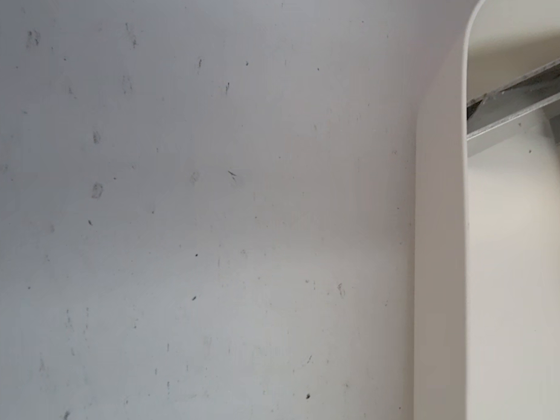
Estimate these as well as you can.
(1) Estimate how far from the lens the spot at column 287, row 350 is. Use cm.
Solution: 21.6
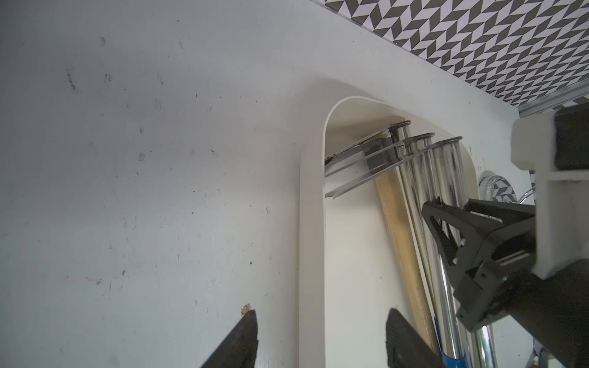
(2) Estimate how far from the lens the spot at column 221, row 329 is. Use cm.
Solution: 19.8
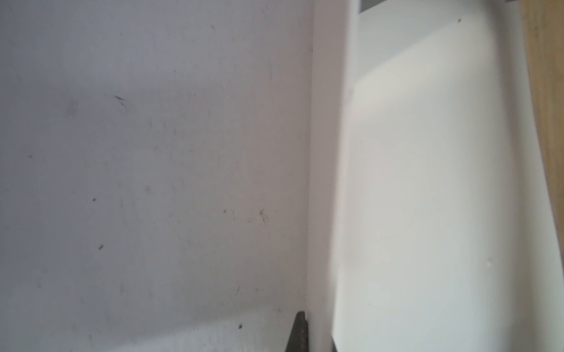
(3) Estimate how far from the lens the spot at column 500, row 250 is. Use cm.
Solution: 11.6
